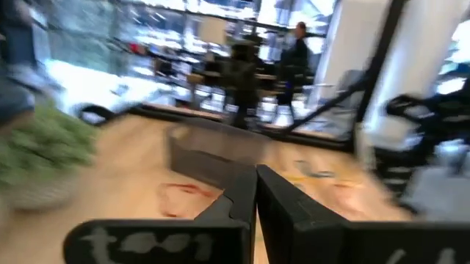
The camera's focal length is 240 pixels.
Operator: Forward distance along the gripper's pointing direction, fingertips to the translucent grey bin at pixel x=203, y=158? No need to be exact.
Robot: ~0.31m.
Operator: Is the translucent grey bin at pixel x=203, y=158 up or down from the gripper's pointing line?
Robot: Down.
